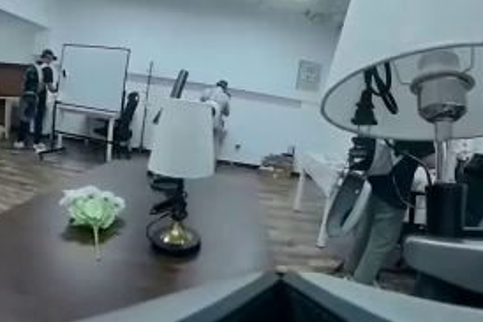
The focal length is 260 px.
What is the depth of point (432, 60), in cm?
20.7
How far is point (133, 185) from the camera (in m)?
1.002
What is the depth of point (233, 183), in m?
1.278
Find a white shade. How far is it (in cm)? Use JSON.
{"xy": [185, 131], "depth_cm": 55.5}
